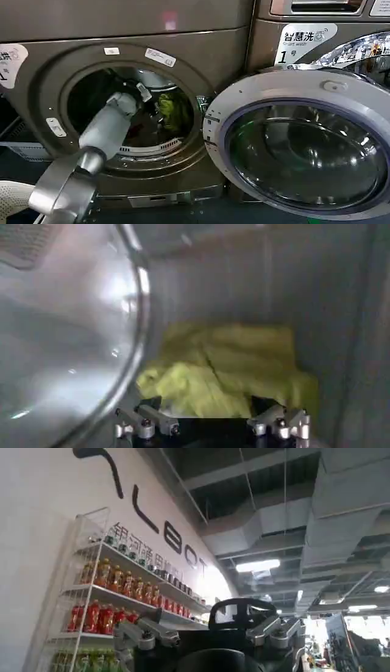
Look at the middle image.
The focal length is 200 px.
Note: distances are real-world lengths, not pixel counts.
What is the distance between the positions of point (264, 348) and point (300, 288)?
11.4 centimetres

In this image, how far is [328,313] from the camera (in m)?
0.298

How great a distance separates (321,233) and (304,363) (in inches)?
7.72

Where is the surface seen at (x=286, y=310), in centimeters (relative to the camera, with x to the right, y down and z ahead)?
(15.5, -4.8, 34.2)

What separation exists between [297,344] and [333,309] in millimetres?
72

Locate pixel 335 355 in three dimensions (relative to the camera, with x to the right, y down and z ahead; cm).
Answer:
(20.4, 2.5, 29.1)

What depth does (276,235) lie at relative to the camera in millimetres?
330

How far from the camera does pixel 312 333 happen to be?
1.035 ft

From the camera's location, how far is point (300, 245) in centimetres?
31.3

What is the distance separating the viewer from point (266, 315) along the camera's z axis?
36.6 centimetres

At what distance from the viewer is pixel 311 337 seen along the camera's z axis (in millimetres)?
317

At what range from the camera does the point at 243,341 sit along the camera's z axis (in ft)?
1.146

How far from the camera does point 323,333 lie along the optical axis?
11.96 inches

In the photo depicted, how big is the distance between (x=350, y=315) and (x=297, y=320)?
2.78 inches

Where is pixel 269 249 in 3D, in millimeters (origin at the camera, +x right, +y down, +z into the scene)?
(127, -152, 343)

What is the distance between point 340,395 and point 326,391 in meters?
0.017

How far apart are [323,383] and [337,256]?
18.5cm

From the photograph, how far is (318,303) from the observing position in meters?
0.308
